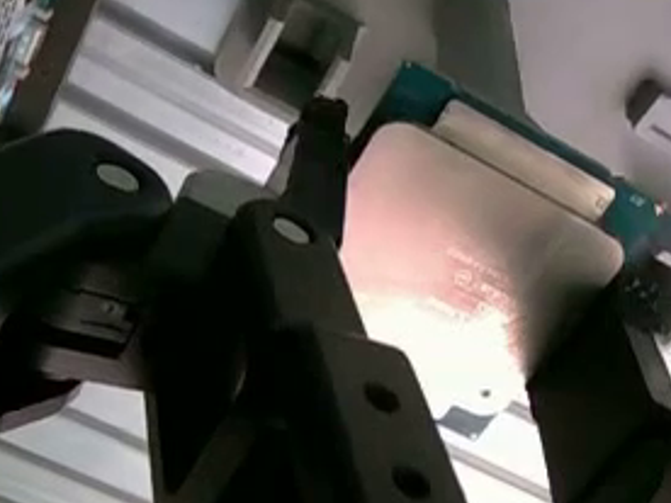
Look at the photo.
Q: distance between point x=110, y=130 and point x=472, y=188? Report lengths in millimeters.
Approximately 286 mm.

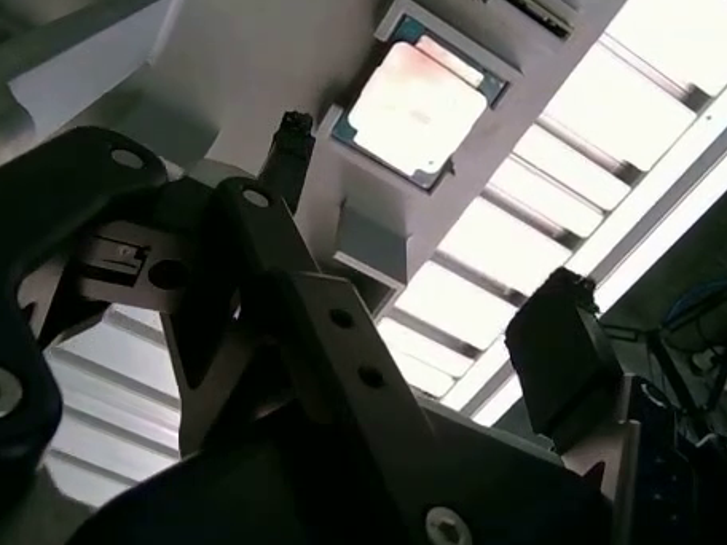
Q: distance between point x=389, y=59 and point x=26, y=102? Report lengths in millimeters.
Approximately 130 mm.

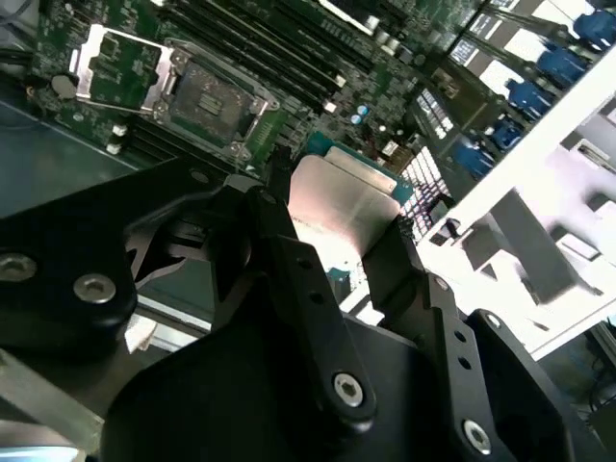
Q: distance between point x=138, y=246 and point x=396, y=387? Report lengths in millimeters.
Approximately 64 mm.

